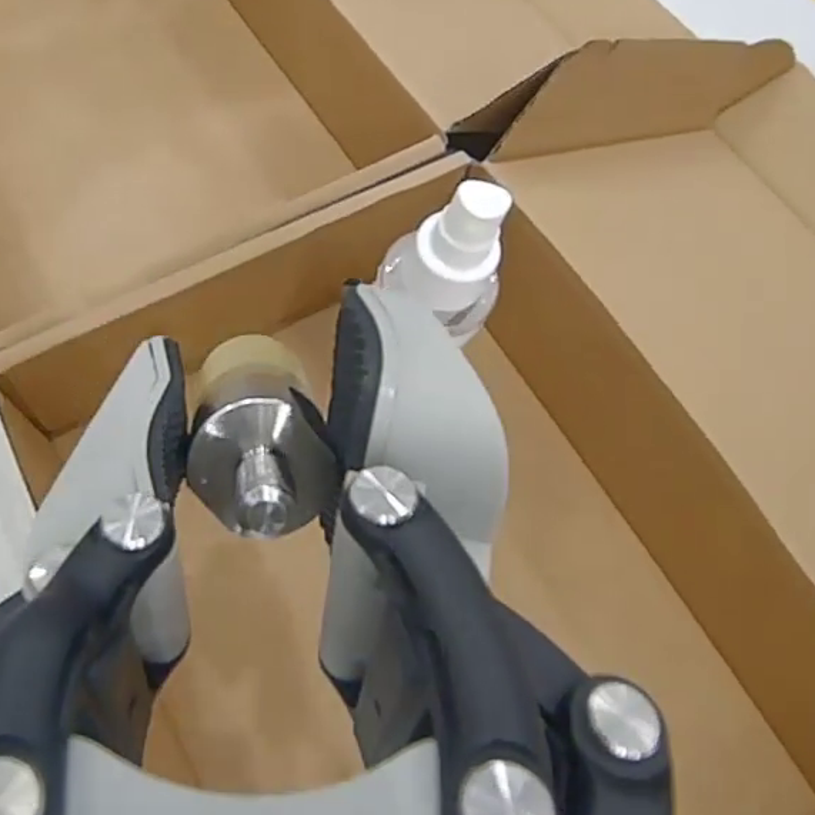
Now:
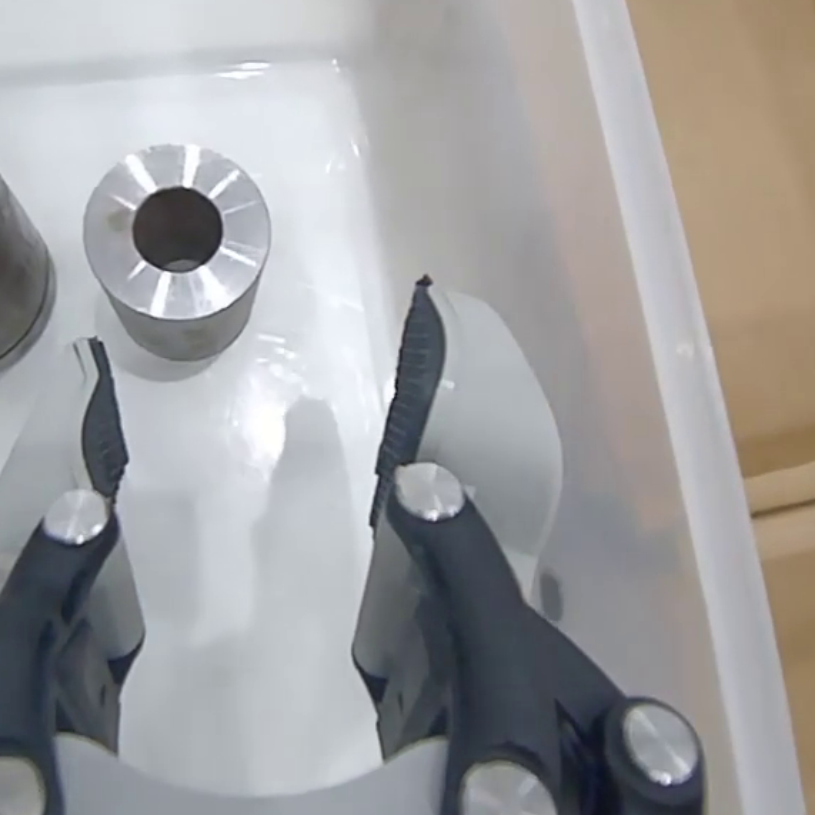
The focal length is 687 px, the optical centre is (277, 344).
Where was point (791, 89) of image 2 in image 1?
[188, 125]
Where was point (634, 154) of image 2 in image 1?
out of view
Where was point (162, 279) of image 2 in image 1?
out of view
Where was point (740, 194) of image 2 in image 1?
[160, 194]
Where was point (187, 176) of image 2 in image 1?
out of view
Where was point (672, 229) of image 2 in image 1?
out of view
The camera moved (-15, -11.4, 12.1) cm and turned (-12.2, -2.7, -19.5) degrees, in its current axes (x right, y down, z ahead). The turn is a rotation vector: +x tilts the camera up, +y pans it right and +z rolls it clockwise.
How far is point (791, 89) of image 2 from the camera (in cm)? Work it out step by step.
In image 1: (188, 125)
Lens distortion: too large to triangulate
Depth ≈ 21.7 cm
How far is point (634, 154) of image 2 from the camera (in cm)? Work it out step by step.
In image 1: out of view, so can't triangulate
Depth ≈ 10.0 cm
